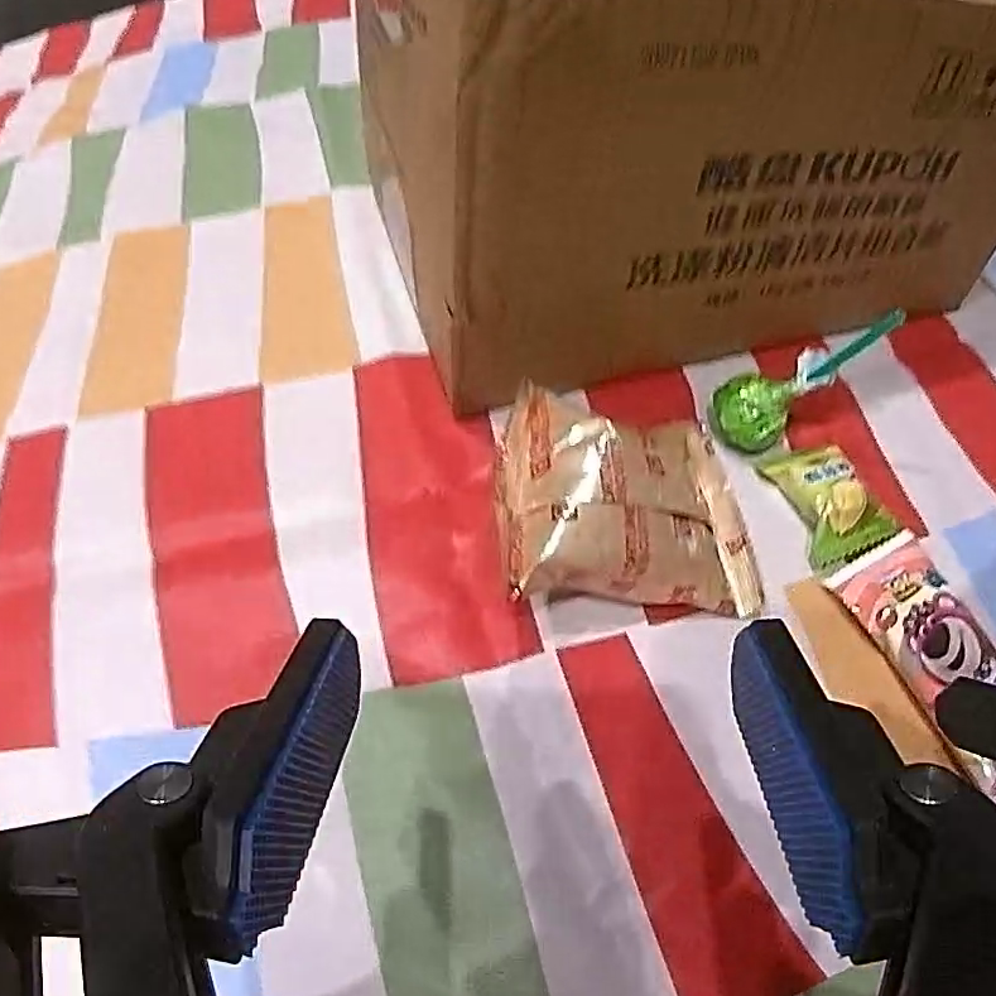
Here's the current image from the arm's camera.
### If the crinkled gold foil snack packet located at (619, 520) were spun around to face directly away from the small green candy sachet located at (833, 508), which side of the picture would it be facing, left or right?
left

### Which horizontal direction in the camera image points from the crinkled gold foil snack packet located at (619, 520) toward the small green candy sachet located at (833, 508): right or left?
right

